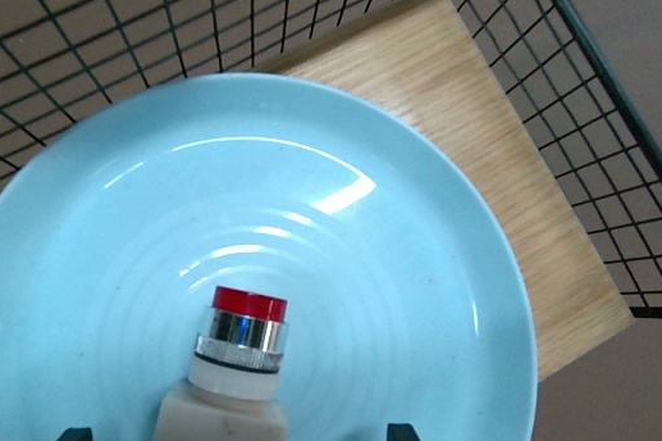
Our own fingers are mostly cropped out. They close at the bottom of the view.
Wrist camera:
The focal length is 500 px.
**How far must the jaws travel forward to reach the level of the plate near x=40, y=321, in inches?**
0.4 inches.

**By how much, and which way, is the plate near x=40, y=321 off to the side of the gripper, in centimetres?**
Left by 7.1 centimetres.

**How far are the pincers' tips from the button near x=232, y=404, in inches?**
0.5 inches.

